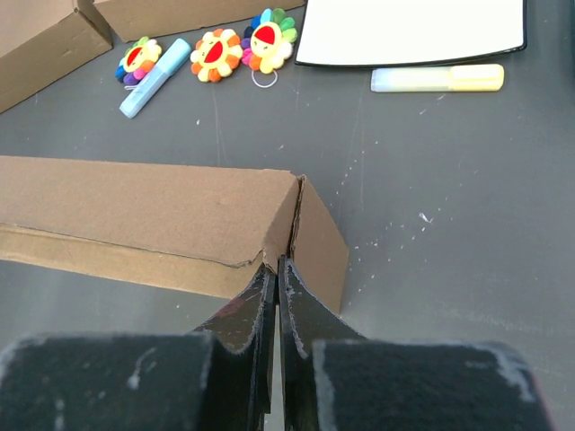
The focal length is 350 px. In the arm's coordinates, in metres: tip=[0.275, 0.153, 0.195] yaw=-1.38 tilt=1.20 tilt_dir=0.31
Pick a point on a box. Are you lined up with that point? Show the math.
Box: pixel (194, 229)
Going straight down, the gripper lands at: (337, 299)
Error right in the image ≈ -0.037 m
Error up in the image ≈ 0.017 m
Image right, in the arm's axes = (cos(yaw), sin(yaw)) = (cos(-1.38), sin(-1.38)) = (0.190, -0.982)
Image up, in the arm's axes = (-sin(yaw), cos(yaw)) = (0.982, 0.190)
Move = error right · image right + error up · image up = -0.037 · (0.190, -0.982) + 0.017 · (0.982, 0.190) = (0.010, 0.040) m
Target = tip + move = (0.275, 0.153) + (0.010, 0.040) = (0.285, 0.193) m
Length of the move = √(0.010² + 0.040²) = 0.041 m
Lined up (within 0.02 m)? 0.041 ≥ 0.02, so no
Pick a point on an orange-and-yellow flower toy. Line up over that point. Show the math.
Orange-and-yellow flower toy: pixel (216, 56)
Going straight down, the gripper lands at: (337, 299)
Error right in the image ≈ -0.129 m
Error up in the image ≈ 0.278 m
Image right, in the arm's axes = (cos(yaw), sin(yaw)) = (cos(-1.38), sin(-1.38)) = (0.190, -0.982)
Image up, in the arm's axes = (-sin(yaw), cos(yaw)) = (0.982, 0.190)
Move = error right · image right + error up · image up = -0.129 · (0.190, -0.982) + 0.278 · (0.982, 0.190) = (0.248, 0.179) m
Target = tip + move = (0.275, 0.153) + (0.248, 0.179) = (0.523, 0.332) m
Length of the move = √(0.248² + 0.179²) = 0.306 m
Lined up already (within 0.02 m)? 0.306 ≥ 0.02, so no
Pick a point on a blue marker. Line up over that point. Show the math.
Blue marker: pixel (171, 62)
Going straight down, the gripper lands at: (337, 299)
Error right in the image ≈ -0.193 m
Error up in the image ≈ 0.288 m
Image right, in the arm's axes = (cos(yaw), sin(yaw)) = (cos(-1.38), sin(-1.38)) = (0.190, -0.982)
Image up, in the arm's axes = (-sin(yaw), cos(yaw)) = (0.982, 0.190)
Move = error right · image right + error up · image up = -0.193 · (0.190, -0.982) + 0.288 · (0.982, 0.190) = (0.246, 0.244) m
Target = tip + move = (0.275, 0.153) + (0.246, 0.244) = (0.521, 0.397) m
Length of the move = √(0.246² + 0.244²) = 0.346 m
Lined up already (within 0.02 m)? 0.346 ≥ 0.02, so no
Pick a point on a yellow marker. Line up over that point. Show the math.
Yellow marker: pixel (473, 76)
Going straight down, the gripper lands at: (337, 299)
Error right in the image ≈ 0.132 m
Error up in the image ≈ 0.195 m
Image right, in the arm's axes = (cos(yaw), sin(yaw)) = (cos(-1.38), sin(-1.38)) = (0.190, -0.982)
Image up, in the arm's axes = (-sin(yaw), cos(yaw)) = (0.982, 0.190)
Move = error right · image right + error up · image up = 0.132 · (0.190, -0.982) + 0.195 · (0.982, 0.190) = (0.217, -0.093) m
Target = tip + move = (0.275, 0.153) + (0.217, -0.093) = (0.492, 0.060) m
Length of the move = √(0.217² + (-0.093)²) = 0.236 m
Lined up already (within 0.02 m)? 0.236 ≥ 0.02, so no
